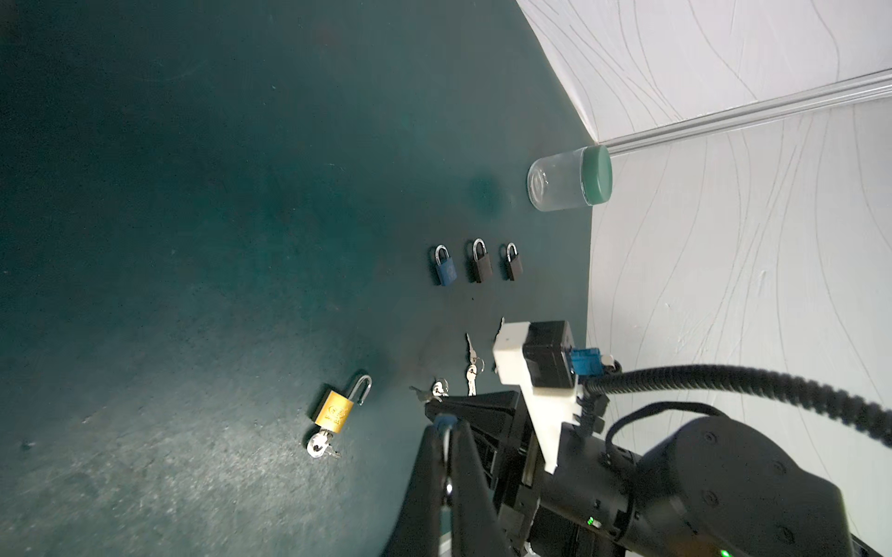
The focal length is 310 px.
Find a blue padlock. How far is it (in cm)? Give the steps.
Position in the image: (447, 273)
Opposite edges: (438, 245), (450, 283)
Apparent span = sqrt((450 - 438)^2 + (283 - 245)^2) = 40 px
Physical span ≈ 4.3 cm
Distance from the camera = focal length * physical span / apparent span = 310 * 4.3 / 40 = 33.3 cm
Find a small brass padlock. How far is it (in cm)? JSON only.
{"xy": [336, 409], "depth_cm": 24.7}
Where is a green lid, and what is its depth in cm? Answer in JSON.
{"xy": [596, 157], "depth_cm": 44.5}
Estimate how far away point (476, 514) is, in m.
0.06
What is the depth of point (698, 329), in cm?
65.7
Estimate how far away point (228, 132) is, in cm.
20.4
